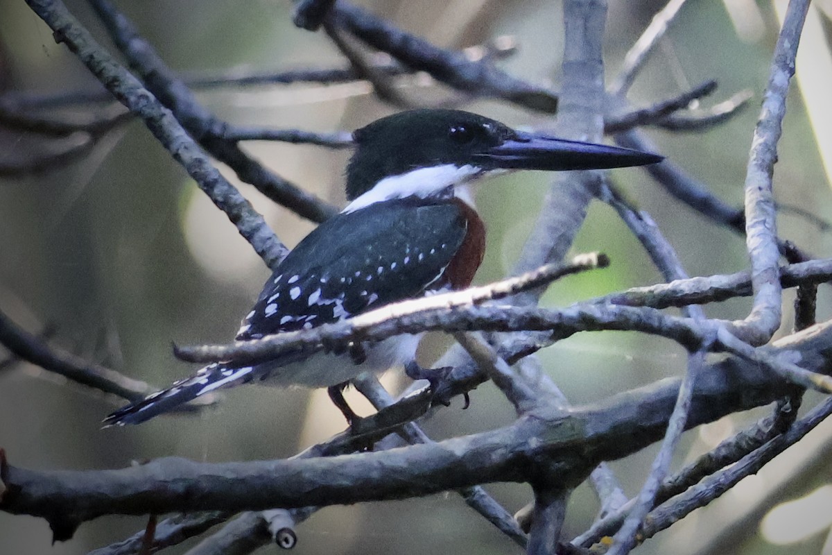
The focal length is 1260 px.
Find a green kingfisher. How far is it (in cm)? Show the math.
Location: (387, 242)
Edge pixels: (104, 421), (536, 134)
Span in the image = √((536 − 104)² + (421 − 134)²) = 519 px
Real span ≈ 13.8 cm
Depth = focal length × real span ÷ span in the image = 1260 × 13.8 ÷ 519 = 33.5 cm
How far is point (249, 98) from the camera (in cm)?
35.5
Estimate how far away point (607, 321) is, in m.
0.252
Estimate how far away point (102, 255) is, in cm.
34.3
